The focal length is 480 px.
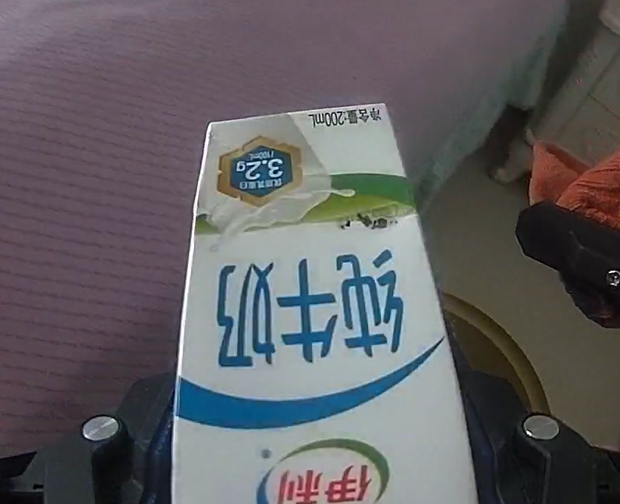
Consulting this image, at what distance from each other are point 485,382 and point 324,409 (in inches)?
1.37

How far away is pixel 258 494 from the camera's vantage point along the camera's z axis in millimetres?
69

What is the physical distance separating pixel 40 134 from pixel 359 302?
0.117 m

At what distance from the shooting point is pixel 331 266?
0.096 meters

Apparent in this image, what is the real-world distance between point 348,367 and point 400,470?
0.021 m

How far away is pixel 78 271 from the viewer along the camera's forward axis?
0.127 meters

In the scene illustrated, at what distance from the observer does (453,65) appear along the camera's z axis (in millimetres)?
304

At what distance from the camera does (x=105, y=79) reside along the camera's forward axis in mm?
157

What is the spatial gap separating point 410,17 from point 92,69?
20.8 cm

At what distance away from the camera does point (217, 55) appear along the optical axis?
0.190m

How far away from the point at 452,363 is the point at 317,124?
0.072 meters

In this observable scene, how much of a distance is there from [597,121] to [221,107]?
35.01 inches

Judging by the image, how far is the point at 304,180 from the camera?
0.111 m

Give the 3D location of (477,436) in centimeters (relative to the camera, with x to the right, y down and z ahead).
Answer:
(2.9, 3.3, 7.7)

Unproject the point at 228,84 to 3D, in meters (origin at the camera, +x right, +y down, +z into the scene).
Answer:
(-0.034, -0.068, 0.186)

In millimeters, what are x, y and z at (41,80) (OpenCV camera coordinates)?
(-97, -59, 144)

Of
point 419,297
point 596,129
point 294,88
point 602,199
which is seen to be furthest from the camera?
point 596,129

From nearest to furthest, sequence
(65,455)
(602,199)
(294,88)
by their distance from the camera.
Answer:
(65,455)
(602,199)
(294,88)

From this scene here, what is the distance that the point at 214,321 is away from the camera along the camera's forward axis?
9.0cm

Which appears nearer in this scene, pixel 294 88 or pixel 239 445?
pixel 239 445

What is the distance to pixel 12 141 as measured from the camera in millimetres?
129

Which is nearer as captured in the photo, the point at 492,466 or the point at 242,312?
the point at 492,466

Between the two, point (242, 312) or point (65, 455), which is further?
point (242, 312)
